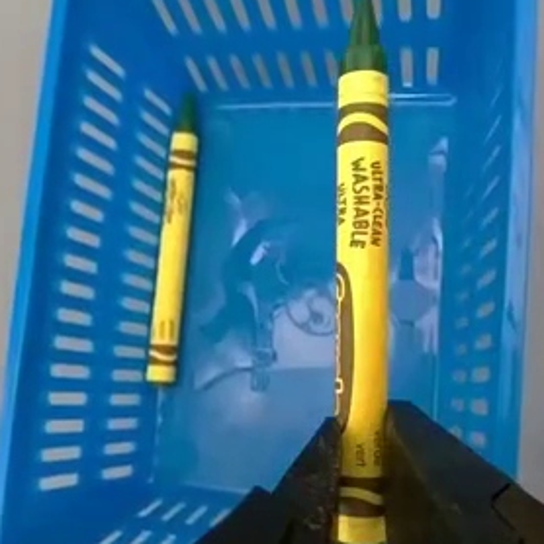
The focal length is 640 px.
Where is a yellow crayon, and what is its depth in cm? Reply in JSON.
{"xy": [184, 143], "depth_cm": 19.5}
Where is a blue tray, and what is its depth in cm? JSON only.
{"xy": [134, 458], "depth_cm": 18.8}
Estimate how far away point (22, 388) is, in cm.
14.8
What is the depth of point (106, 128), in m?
0.17
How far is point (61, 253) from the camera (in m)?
0.16
